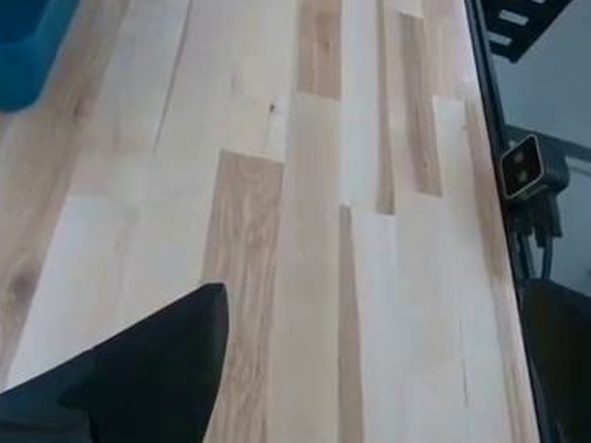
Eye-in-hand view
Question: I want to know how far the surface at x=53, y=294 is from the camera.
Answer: 0.304 meters

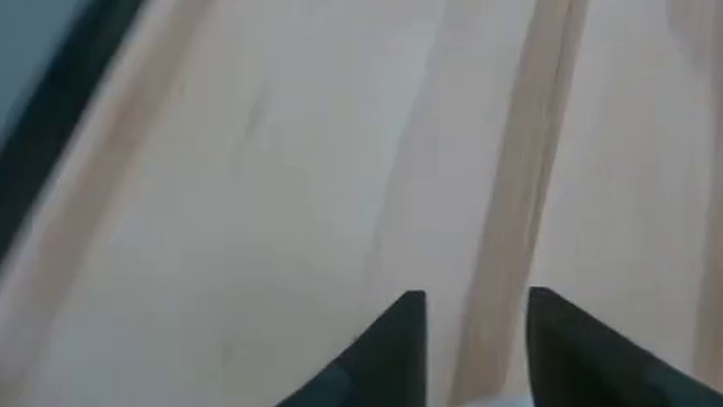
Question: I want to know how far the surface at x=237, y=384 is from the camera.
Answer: 0.143 meters

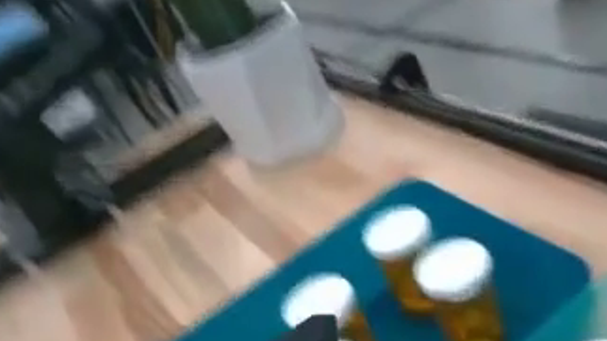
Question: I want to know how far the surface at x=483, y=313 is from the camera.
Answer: 0.356 meters

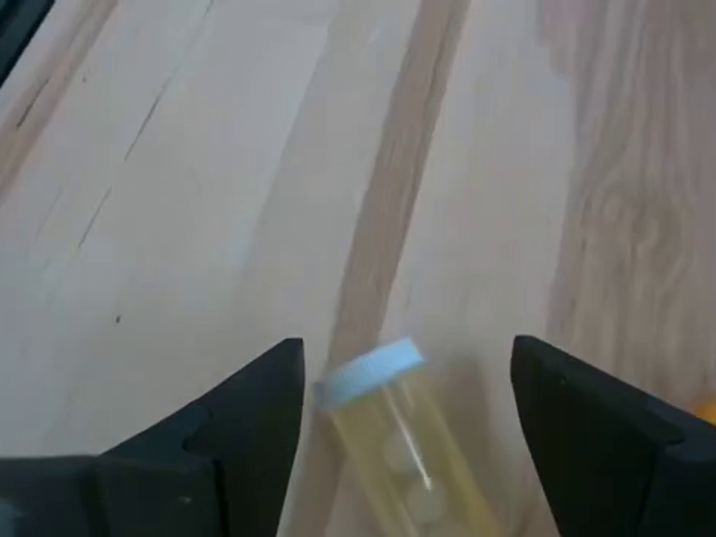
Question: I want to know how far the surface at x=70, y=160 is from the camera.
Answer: 0.150 meters

